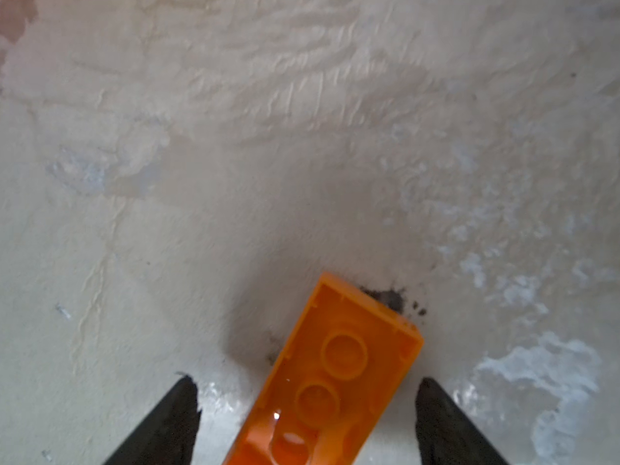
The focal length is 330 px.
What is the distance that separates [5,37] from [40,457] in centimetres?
14.6

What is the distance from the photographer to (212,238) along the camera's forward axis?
0.112 metres

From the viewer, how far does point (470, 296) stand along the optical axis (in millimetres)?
104

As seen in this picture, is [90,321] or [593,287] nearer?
[593,287]

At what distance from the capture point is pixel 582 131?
9.6 cm

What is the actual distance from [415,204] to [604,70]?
0.063m

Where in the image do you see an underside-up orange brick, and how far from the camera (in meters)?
[343, 349], 0.096 meters

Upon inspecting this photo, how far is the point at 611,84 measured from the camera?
9.3cm

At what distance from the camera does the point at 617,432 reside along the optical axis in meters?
0.103

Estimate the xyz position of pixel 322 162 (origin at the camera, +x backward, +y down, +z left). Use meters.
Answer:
(-0.105, -0.021, -0.004)

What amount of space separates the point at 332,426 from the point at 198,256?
65 mm

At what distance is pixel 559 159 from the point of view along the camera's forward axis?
0.319 ft

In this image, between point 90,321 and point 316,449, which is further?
point 90,321

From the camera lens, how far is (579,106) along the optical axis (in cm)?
9.5

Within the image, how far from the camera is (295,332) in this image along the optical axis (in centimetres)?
9.7

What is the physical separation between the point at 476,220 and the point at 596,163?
3.6cm

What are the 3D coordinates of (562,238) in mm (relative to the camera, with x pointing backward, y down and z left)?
(-99, 1, -75)

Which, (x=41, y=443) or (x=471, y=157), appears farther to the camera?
(x=41, y=443)
